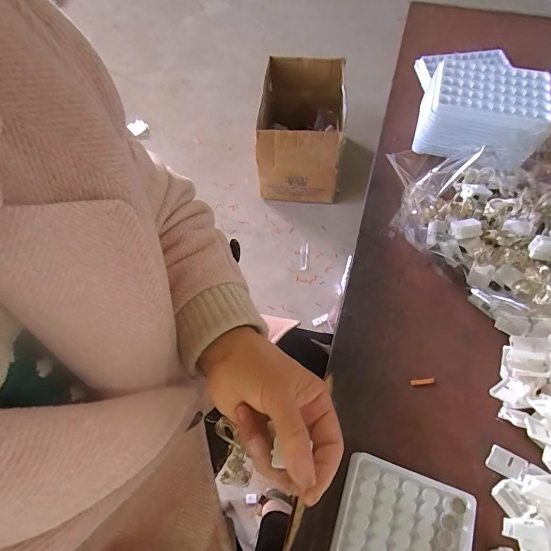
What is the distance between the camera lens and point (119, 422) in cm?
21.0

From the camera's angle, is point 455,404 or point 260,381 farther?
point 455,404

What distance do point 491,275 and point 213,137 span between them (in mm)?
1393

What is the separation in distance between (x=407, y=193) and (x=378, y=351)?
158 millimetres

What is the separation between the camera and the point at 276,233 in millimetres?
1258

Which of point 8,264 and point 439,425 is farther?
point 439,425

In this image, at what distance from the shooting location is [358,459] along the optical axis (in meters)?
0.30

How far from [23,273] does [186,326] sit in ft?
0.46

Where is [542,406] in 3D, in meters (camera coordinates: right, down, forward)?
(0.220, 0.108, 0.293)

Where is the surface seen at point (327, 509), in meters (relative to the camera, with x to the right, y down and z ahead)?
(0.044, 0.196, 0.299)

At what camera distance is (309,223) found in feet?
4.22

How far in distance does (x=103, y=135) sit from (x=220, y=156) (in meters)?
1.32

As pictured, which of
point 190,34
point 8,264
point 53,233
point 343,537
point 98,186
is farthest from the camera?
point 190,34

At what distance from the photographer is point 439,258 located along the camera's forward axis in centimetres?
38.4

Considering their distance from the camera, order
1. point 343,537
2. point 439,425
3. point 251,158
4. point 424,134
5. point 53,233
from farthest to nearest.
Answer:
point 251,158
point 424,134
point 439,425
point 343,537
point 53,233

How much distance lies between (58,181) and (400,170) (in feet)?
1.24

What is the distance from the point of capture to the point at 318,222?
1.28m

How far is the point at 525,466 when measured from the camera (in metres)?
0.30

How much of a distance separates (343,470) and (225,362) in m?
0.15

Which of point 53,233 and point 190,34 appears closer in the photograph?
point 53,233

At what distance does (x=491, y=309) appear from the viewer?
1.167 ft

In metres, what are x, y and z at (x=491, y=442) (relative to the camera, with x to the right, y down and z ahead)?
(0.190, 0.148, 0.314)

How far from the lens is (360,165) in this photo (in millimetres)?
1371
